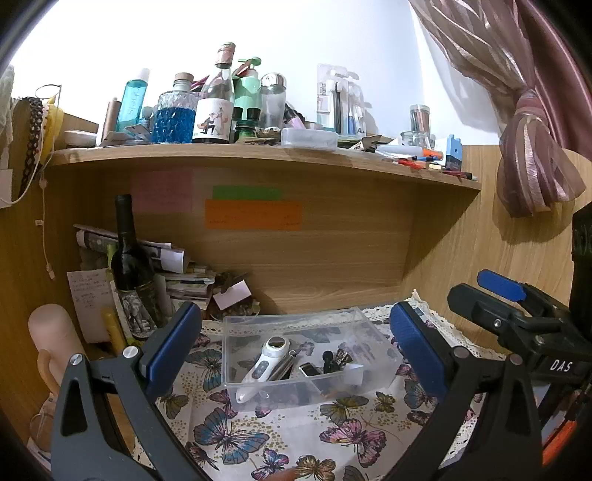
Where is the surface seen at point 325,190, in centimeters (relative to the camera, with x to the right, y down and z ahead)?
(6.5, -10.7, 48.9)

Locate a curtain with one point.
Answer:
[532,167]

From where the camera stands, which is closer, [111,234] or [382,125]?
[111,234]

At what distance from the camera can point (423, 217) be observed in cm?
52.0

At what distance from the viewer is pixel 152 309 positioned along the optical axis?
0.930 ft

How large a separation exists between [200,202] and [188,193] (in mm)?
32

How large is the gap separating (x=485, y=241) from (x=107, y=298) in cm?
70.9

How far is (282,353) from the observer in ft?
1.13

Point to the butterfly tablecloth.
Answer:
(237, 436)

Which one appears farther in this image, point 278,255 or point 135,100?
point 278,255

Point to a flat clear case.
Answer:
[308, 138]

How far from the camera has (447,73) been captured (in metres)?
0.39

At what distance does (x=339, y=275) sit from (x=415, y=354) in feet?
1.58

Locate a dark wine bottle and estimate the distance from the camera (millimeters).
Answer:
[129,262], 261 millimeters

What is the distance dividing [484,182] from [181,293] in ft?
2.00

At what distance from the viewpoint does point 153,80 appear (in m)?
0.34

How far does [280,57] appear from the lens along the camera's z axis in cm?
40.0

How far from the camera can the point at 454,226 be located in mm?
416

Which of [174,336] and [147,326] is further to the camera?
[147,326]

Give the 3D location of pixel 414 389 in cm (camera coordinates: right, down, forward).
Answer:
(19.9, 25.3, 28.0)

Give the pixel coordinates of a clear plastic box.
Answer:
(355, 320)

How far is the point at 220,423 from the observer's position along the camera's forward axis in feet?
0.71
